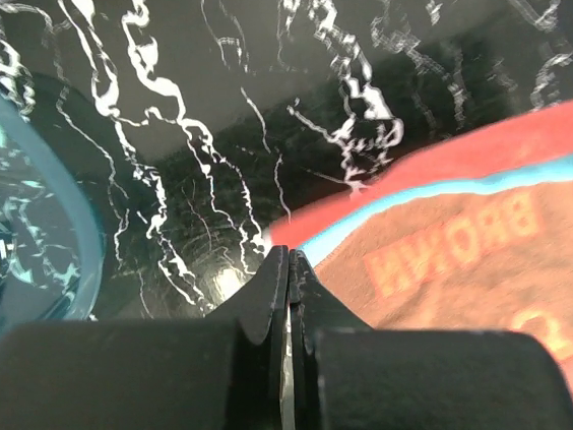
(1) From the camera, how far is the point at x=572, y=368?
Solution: That's 31.9 centimetres.
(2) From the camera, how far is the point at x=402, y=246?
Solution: That's 31.1 centimetres.
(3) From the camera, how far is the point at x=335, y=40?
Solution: That's 30.1 centimetres.
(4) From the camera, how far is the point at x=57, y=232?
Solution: That's 31.4 centimetres.
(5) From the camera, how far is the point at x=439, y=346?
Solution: That's 3.4 centimetres.
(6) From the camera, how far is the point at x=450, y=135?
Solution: That's 30.8 centimetres.
